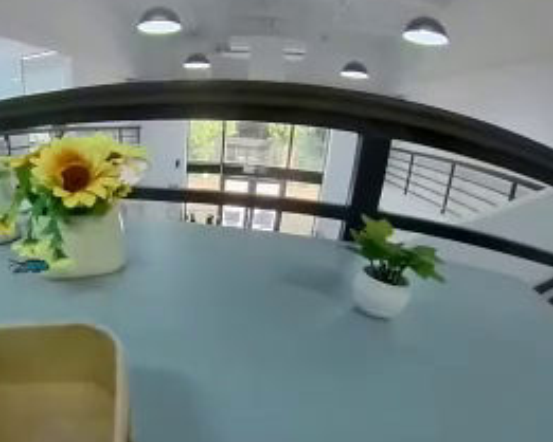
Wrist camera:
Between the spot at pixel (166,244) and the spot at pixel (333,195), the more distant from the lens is the spot at pixel (333,195).
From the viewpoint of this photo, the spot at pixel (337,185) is 248.3 inches away.
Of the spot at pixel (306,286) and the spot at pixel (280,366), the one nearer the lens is the spot at pixel (280,366).
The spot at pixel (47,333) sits 4.8 inches from the camera.
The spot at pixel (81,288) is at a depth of 11.7 inches.
